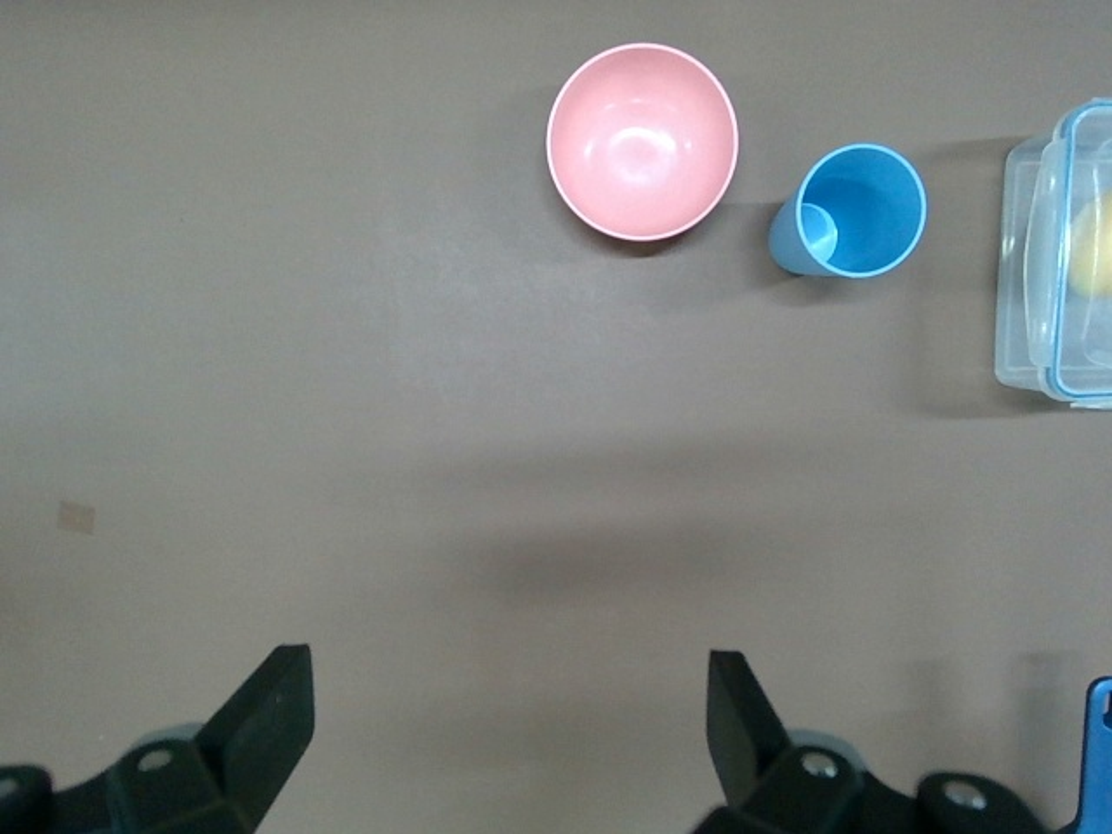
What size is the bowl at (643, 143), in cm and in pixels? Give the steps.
Real size ≈ 13.4 cm
Opposite edges: (573, 210), (711, 73)
Size in the image = sqrt((711 - 573)^2 + (210 - 73)^2) = 194 px
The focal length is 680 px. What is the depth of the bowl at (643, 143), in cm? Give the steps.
Depth = focal length * real size / size in the image = 680 * 13.4 / 194 = 47.0 cm
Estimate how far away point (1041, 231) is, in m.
0.480
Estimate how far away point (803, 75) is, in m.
0.513
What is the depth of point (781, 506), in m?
0.549
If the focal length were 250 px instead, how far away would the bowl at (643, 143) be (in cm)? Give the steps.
Depth = focal length * real size / size in the image = 250 * 13.4 / 194 = 17.3 cm
